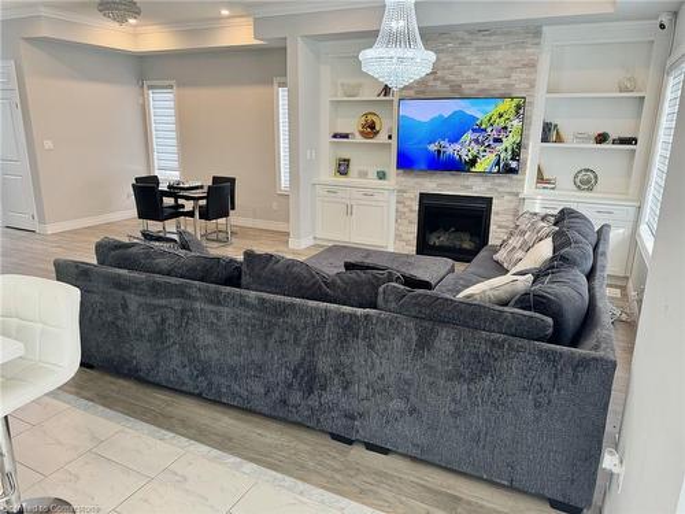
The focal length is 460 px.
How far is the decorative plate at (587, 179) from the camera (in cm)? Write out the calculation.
Edge pixels: (572, 179), (598, 179)
Actual span: about 28.1 cm
Span in pixels = 598 - 572 = 26 px
Distance = focal length * actual span / span in pixels = 460 * 28.1 / 26 = 497.2 cm
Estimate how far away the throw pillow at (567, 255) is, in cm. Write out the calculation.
Edge pixels: (553, 248), (593, 256)
Actual span: about 22.9 cm
Span in pixels = sqrt((593 - 553)^2 + (256 - 248)^2) = 41 px
Distance = focal length * actual span / span in pixels = 460 * 22.9 / 41 = 256.9 cm
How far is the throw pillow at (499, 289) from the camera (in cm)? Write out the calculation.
Edge pixels: (457, 298), (532, 275)
Actual span: about 35.7 cm
Span in pixels = sqrt((532 - 457)^2 + (298 - 275)^2) = 78 px
Distance = focal length * actual span / span in pixels = 460 * 35.7 / 78 = 210.5 cm
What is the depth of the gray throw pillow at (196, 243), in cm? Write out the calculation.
Edge pixels: (178, 236), (211, 253)
Actual span: about 23.6 cm
Span in pixels = sqrt((211 - 178)^2 + (253 - 236)^2) = 37 px
Distance = focal length * actual span / span in pixels = 460 * 23.6 / 37 = 293.4 cm
